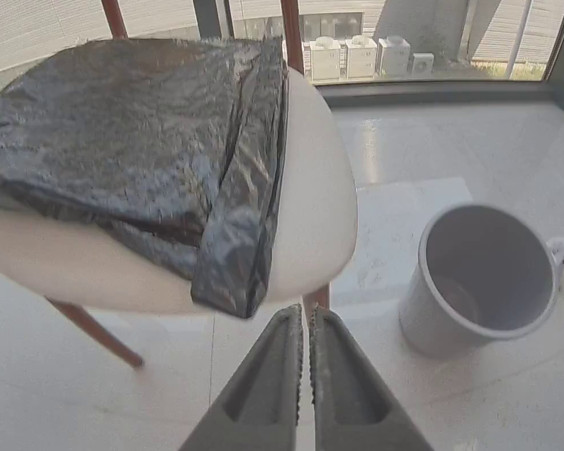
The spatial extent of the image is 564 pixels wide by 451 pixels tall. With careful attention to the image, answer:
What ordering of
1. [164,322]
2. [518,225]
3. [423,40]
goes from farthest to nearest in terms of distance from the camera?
[423,40] > [164,322] > [518,225]

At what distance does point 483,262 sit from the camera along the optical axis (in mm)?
474

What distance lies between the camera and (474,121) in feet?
3.241

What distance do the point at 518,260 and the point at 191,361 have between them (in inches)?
24.27

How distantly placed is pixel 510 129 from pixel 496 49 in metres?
0.335

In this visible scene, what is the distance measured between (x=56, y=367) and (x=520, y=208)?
125.1 centimetres

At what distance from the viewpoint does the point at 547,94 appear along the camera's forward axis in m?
0.986

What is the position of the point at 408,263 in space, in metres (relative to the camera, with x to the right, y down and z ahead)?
(0.294, 0.097, 0.670)

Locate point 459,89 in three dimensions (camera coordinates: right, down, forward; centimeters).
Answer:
(72.0, -51.9, 98.4)

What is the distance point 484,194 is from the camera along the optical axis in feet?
2.545

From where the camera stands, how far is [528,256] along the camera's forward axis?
0.402m

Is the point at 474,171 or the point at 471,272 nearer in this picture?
the point at 471,272

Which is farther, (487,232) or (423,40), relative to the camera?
(423,40)

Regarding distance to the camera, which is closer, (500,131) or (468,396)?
(468,396)

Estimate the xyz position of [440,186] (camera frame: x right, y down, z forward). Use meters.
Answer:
(0.470, -0.101, 0.806)

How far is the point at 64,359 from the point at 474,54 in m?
1.605

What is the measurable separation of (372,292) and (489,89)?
1.019m

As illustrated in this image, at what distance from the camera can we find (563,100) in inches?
36.52

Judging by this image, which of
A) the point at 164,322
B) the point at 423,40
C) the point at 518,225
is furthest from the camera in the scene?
the point at 423,40

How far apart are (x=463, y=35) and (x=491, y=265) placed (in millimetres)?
922

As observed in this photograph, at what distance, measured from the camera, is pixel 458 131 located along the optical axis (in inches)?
37.74

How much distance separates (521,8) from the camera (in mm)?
735

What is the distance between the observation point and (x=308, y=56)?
0.929m
